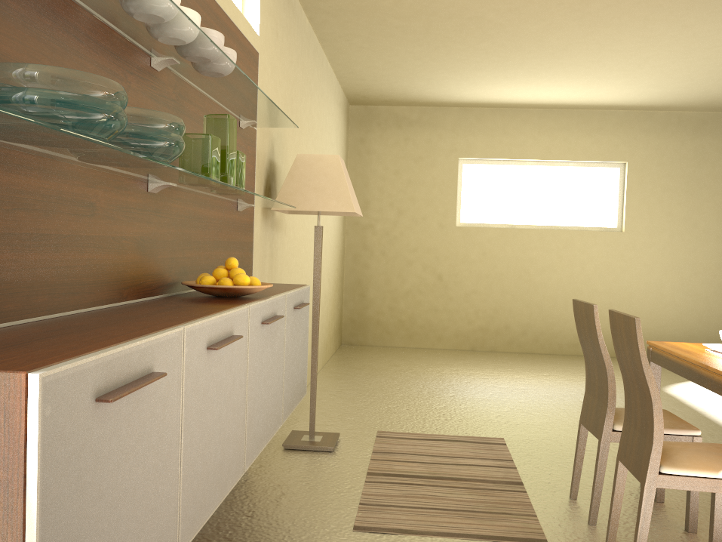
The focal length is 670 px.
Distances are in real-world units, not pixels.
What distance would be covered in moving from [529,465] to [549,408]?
156 cm

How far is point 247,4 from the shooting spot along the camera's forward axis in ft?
12.3

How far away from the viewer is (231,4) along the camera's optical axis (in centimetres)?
319

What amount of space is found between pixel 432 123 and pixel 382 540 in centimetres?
622

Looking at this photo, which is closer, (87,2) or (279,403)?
(87,2)

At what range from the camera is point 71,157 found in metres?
1.57

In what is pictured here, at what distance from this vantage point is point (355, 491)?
3403 mm

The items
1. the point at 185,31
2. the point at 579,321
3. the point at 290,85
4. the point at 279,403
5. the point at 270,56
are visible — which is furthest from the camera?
the point at 290,85

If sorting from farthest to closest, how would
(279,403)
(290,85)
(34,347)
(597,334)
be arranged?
(290,85), (597,334), (279,403), (34,347)

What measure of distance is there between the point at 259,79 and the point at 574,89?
4472 mm

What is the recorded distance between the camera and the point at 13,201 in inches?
58.5

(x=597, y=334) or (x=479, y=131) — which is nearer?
(x=597, y=334)

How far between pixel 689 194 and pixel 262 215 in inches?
239

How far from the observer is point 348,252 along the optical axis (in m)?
8.39

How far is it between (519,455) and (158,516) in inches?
119

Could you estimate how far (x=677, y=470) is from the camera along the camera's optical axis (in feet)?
8.05

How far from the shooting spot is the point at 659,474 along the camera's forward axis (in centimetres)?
247

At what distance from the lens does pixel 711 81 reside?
6.61 metres

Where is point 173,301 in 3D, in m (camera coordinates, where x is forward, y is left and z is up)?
(2.22, 0.62, -0.10)

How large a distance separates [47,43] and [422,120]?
6952mm

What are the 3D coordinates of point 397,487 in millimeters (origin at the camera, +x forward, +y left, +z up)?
(3467, -188, -1121)

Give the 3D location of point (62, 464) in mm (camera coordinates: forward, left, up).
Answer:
(1072, 478, -309)

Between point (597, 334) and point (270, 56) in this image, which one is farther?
point (270, 56)
